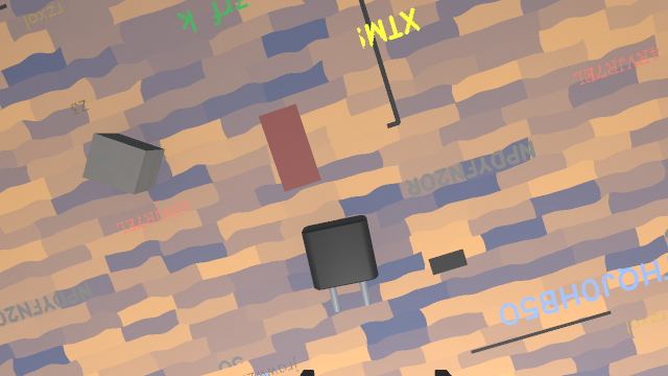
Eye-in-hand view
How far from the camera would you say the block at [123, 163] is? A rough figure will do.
23 centimeters.
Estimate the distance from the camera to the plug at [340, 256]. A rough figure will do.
24 centimeters.
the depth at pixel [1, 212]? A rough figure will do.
26 centimeters.
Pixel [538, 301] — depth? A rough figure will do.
26 centimeters.
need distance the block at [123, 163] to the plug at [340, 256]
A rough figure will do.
13 centimeters.
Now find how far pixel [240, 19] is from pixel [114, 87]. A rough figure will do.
9 centimeters.
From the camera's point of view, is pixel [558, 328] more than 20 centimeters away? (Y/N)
Y.
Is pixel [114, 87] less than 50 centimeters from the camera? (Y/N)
Y.
